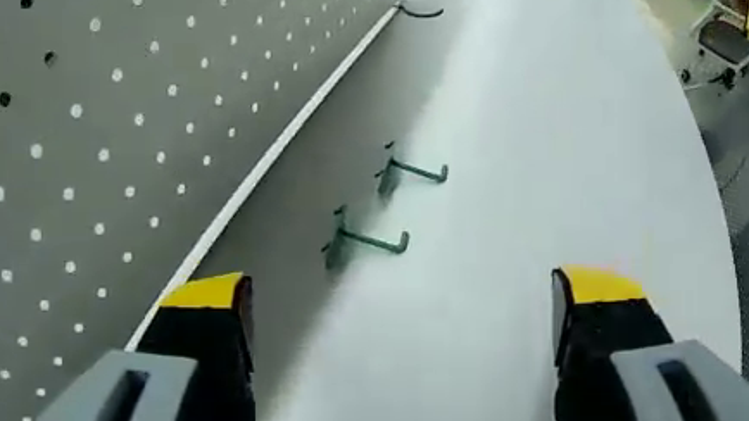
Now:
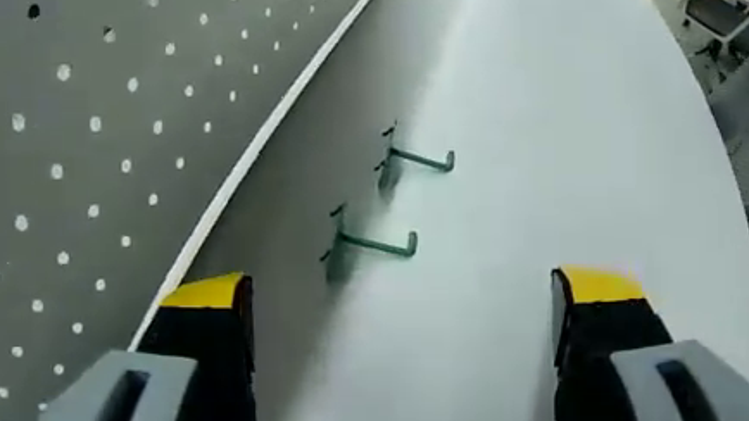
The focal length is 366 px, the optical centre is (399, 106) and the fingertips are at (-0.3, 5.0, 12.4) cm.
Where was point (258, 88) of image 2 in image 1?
[257, 125]
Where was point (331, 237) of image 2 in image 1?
[332, 232]
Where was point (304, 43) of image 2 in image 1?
[305, 82]
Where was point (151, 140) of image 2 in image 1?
[153, 169]
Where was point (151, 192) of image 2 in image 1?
[152, 215]
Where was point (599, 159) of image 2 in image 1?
[586, 174]
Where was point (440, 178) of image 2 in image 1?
[435, 188]
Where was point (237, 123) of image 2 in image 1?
[236, 157]
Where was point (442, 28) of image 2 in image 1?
[449, 54]
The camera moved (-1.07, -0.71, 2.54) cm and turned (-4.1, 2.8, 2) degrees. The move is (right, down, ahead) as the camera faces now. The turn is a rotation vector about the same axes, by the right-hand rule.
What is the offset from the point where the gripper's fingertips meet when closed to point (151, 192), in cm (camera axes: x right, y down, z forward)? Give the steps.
Same point in image 1: (152, 215)
Lens distortion: too large to triangulate
Depth ≈ 14.0 cm
Right of the camera ≈ -11.7 cm
Down from the camera ≈ 4.0 cm
Offset = (right, down, depth) - fingertips = (-11.7, 4.0, 14.0) - (-0.3, 5.0, 12.4) = (-11.4, -1.0, 1.6) cm
If I closed now, would that point be between the fingertips? no
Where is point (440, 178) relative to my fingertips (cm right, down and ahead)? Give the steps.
Same point in image 1: (435, 188)
Lens distortion: small
Corrected for the turn = (435, 188) rotated by (4.1, -2.8, -2) degrees = (419, 160)
Parallax in x = 419 - 440 = -21 px
Pixels from centre = 419 - 399 = 20 px
Depth = (focal length × move right - pixels from centre × move ahead) / parallax = (366 × (-1.07) - 20 × 2.54) / (-21) = (-391.62 - 50.8) / (-21) = -442.42 / (-21) = 21.1 cm
Right of the camera = (x - centre x) × depth / focal length = (440 - 399) × 21.1 / 366 = 2.4 cm
Down from the camera = (y - centre y) × depth / focal length = (178 - 106) × 21.1 / 366 = 4.2 cm
Offset = (right, down, depth) - fingertips = (2.4, 4.2, 21.1) - (-0.3, 5.0, 12.4) = (2.7, -0.8, 8.7) cm
If I closed now, would that point be between the fingertips? no
